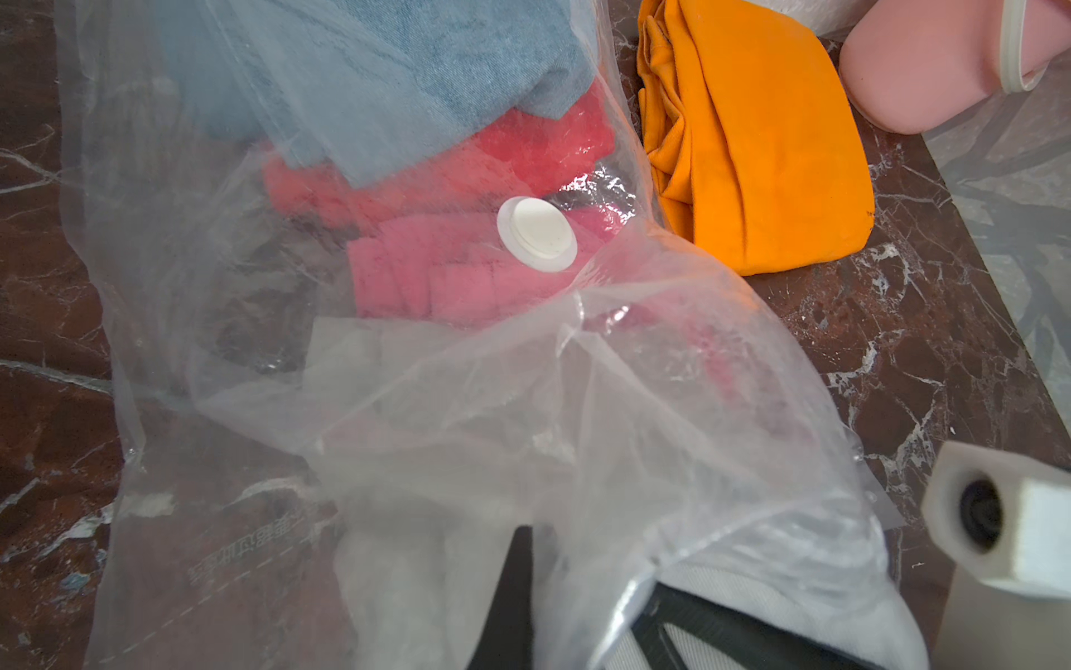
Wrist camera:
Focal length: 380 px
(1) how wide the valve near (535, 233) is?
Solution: 5 cm.
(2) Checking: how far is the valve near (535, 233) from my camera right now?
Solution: 23 cm.
